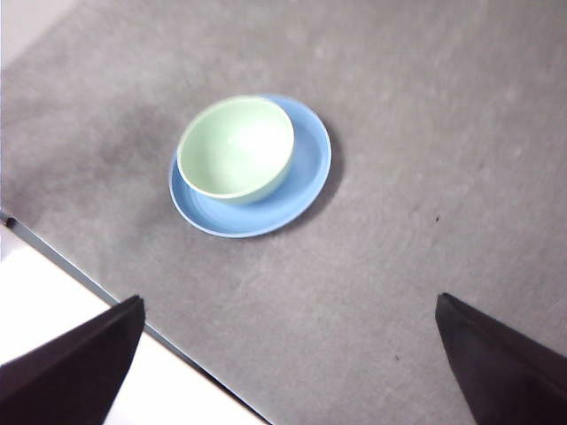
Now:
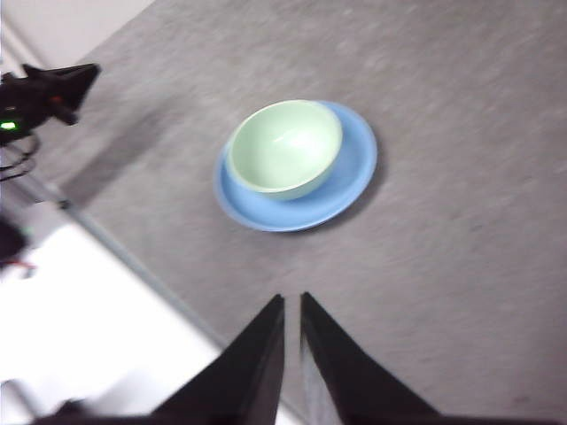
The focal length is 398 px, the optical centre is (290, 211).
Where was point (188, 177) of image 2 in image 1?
[140, 184]
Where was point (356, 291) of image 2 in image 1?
[322, 293]
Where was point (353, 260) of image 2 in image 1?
[317, 261]
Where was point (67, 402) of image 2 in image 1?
out of view
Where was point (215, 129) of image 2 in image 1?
[165, 131]
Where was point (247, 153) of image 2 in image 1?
[200, 156]
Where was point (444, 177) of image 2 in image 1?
[401, 169]
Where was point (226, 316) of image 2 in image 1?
[191, 330]
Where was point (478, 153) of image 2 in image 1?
[433, 142]
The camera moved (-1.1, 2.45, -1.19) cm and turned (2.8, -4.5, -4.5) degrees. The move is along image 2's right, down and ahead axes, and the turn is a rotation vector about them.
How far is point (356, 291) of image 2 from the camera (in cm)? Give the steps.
Same point in image 1: (322, 293)
Lens distortion: small
Corrected for the turn = (322, 293) rotated by (-2.8, 4.5, 4.5) degrees = (347, 318)
Shift in y = 318 − 291 = 27 px
Pixels from centre = 318 − 211 = 107 px
Depth = (focal length × move down − pixels from centre × move ahead) / shift = (398 × 2.45 − 107 × (-1.19)) / 27 = (975.1 − (-127.33)) / 27 = 1102.43 / 27 = 40.8 cm
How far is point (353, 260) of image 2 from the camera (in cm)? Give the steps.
Same point in image 1: (317, 261)
Lens distortion: small
Corrected for the turn = (317, 261) rotated by (-2.8, 4.5, 4.5) degrees = (344, 285)
Shift in y = 285 − 260 = 25 px
Pixels from centre = 285 − 211 = 74 px
Depth = (focal length × move down − pixels from centre × move ahead) / shift = (398 × 2.45 − 74 × (-1.19)) / 25 = (975.1 − (-88.06)) / 25 = 1063.16 / 25 = 42.5 cm
